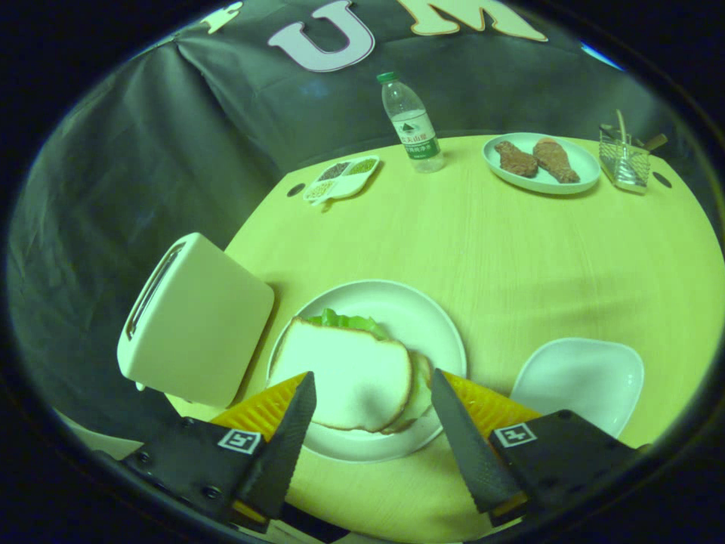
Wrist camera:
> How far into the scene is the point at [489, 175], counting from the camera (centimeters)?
34.2cm
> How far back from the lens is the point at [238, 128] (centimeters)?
64.4cm
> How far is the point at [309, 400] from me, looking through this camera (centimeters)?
11.9cm
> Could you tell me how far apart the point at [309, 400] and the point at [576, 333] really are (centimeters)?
23.3cm
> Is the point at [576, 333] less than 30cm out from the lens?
yes
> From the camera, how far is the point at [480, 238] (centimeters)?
27.3cm
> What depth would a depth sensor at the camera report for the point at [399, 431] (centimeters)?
17.0cm
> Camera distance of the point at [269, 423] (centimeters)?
8.0cm
